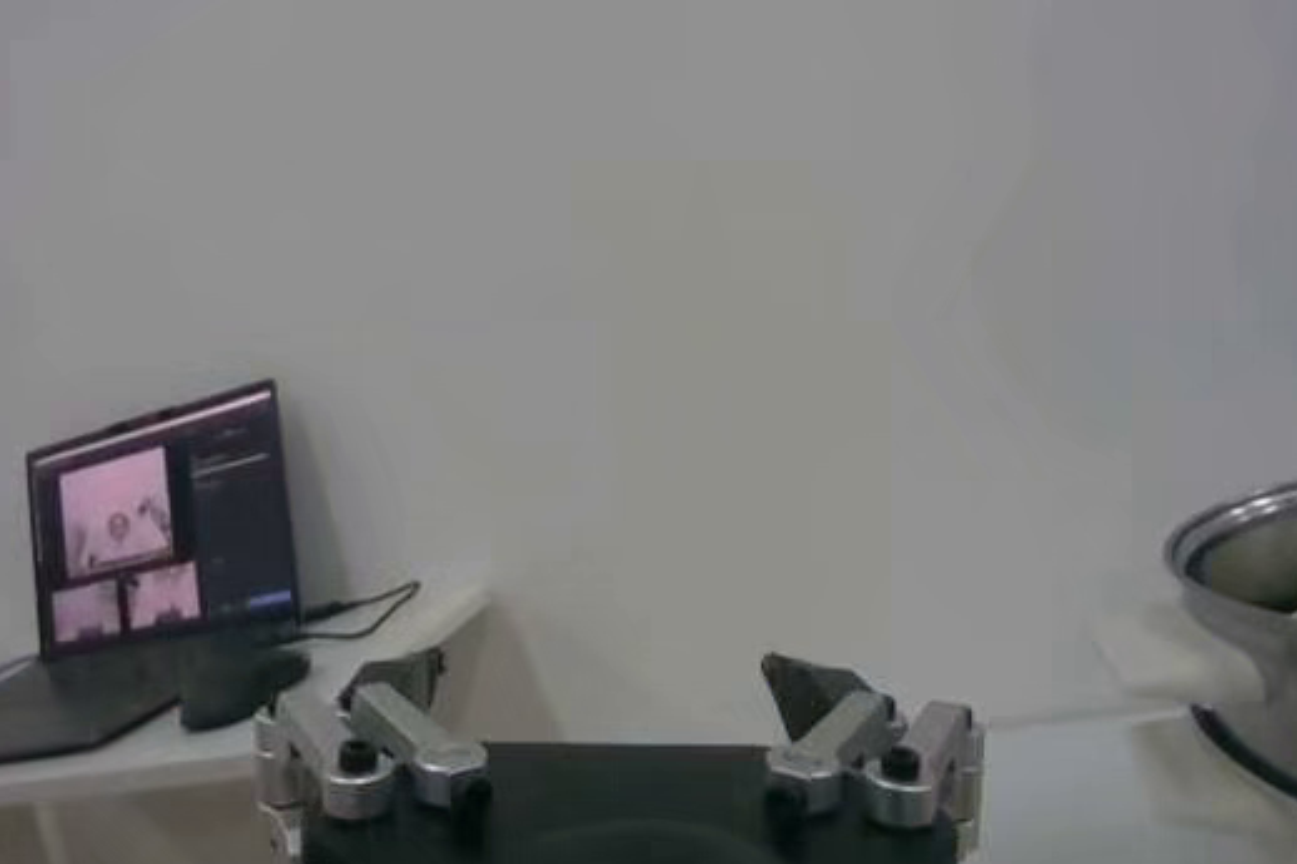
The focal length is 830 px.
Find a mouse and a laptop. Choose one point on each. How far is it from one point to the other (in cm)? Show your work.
Mouse: at (234, 682), depth ≈ 58.3 cm
Laptop: at (156, 497), depth ≈ 89.9 cm
Gap across the image ≈ 24.7 cm
Depth gap = 89.9 - 58.3 = 31.6 cm
Distance = √(gap across the image² + depth gap²) = √(24.7² + 31.6²) = 40.1 cm
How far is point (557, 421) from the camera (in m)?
0.789
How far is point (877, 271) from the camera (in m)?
0.689
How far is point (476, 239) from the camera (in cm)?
79.3
